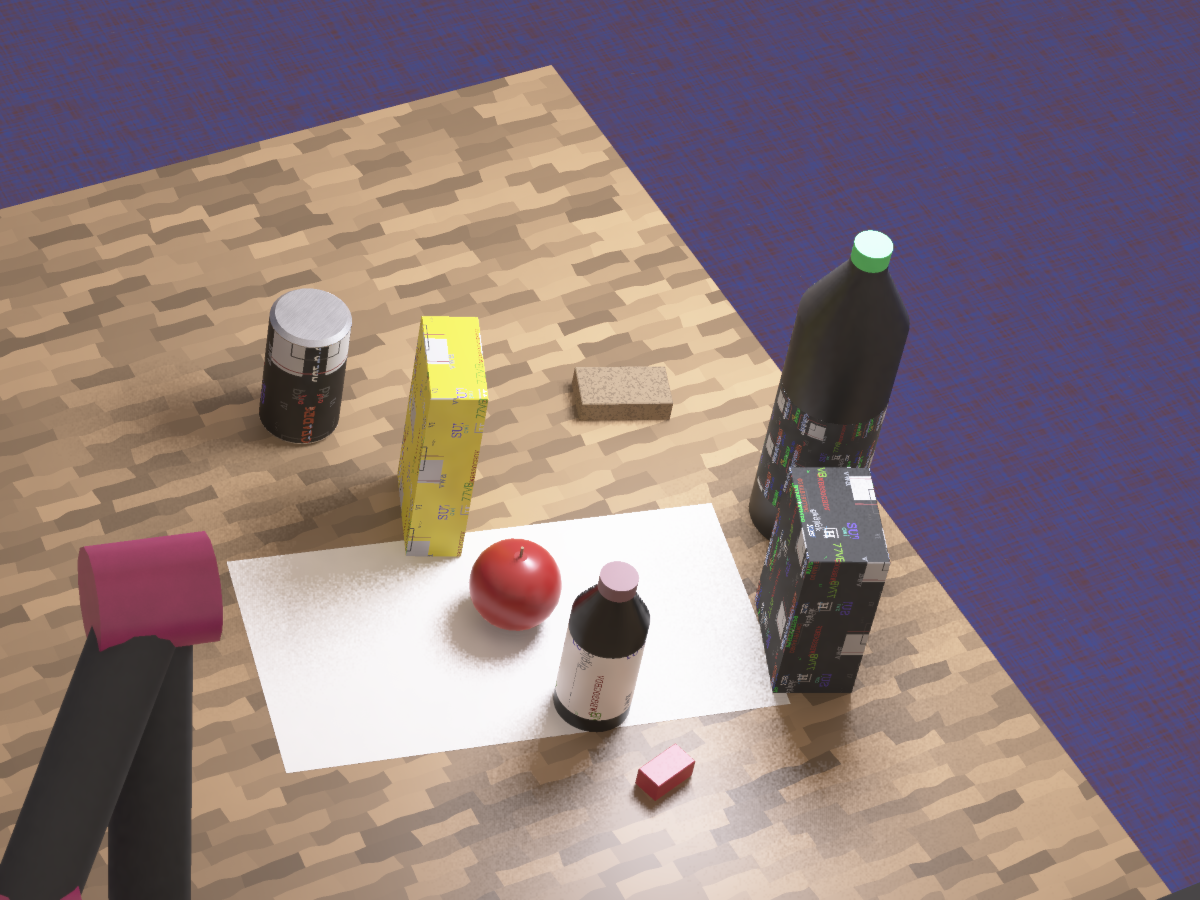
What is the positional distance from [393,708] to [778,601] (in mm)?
314

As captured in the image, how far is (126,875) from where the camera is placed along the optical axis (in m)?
2.506

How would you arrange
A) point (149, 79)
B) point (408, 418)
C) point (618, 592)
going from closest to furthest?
point (618, 592) → point (408, 418) → point (149, 79)

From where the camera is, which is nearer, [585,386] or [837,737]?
[837,737]

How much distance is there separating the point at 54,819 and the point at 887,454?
2.157 metres

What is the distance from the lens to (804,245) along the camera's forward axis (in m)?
4.626

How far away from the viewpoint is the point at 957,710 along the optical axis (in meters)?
3.004

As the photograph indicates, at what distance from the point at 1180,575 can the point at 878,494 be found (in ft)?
1.174

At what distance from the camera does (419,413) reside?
2.959 meters

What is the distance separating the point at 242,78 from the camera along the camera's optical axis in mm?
4687

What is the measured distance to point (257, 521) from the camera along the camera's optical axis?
9.955 feet

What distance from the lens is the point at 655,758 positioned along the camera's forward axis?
2.903m

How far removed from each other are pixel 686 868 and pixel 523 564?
276 mm

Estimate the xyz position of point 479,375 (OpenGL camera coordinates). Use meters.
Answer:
(-0.093, 0.058, -2.920)

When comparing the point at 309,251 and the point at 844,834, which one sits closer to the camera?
the point at 844,834

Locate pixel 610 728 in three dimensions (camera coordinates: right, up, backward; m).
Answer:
(0.008, -0.216, -2.938)

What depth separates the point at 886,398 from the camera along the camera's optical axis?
299.0cm
